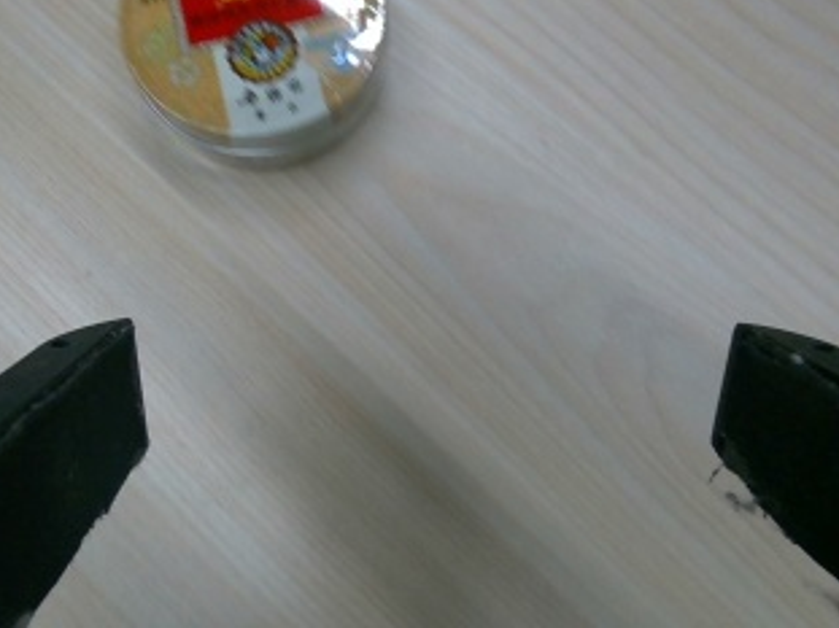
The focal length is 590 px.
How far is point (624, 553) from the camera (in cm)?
15.4
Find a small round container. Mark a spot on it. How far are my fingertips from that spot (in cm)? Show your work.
Where the fingertips would meet: pixel (420, 338), depth ≈ 11.2 cm
Small round container: pixel (254, 55), depth ≈ 15.4 cm
Ahead = object depth - fingertip depth = 15.4 - 11.2 = 4.2 cm
Right of the fingertips ≈ -4.0 cm
Down from the fingertips ≈ -7.2 cm
Total distance = sqrt(ahead^2 + right^2 + down^2) = sqrt(4.2^2 + (-4.0)^2 + (-7.2)^2) = 9.2 cm
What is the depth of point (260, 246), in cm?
16.5
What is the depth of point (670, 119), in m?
0.173
